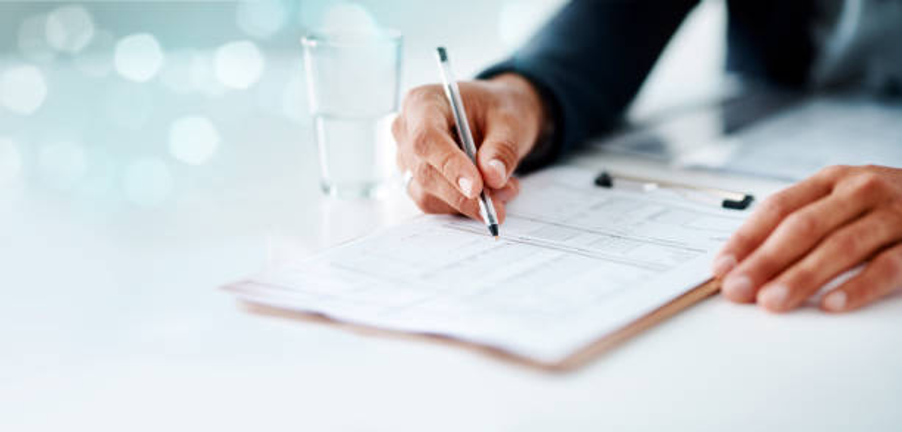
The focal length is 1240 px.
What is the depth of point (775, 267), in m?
0.727
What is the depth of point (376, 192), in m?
0.956
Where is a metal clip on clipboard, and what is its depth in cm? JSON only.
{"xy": [683, 190], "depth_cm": 91.7}
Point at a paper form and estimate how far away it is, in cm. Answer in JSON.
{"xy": [518, 274], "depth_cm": 74.4}
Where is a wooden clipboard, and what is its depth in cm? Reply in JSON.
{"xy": [504, 354], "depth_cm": 65.6}
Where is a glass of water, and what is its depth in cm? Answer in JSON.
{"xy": [352, 106], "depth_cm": 93.7}
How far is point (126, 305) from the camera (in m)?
0.747
